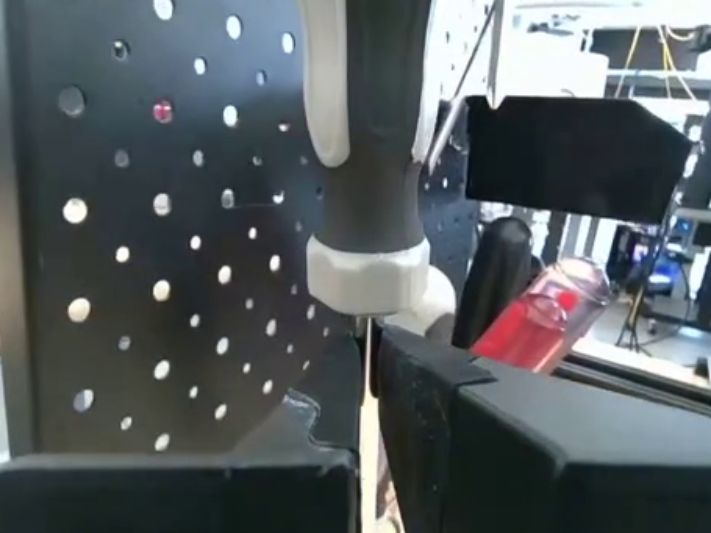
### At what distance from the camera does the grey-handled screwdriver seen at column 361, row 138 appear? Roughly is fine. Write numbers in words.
Eighty-eight millimetres

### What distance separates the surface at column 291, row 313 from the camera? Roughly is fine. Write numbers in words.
One hundred ninety-four millimetres

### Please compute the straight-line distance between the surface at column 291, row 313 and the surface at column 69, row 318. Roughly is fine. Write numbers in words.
Eighty-nine millimetres

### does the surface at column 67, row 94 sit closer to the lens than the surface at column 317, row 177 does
Yes

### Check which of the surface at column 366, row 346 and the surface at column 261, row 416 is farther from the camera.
The surface at column 261, row 416

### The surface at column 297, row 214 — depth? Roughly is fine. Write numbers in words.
One hundred eighty-three millimetres

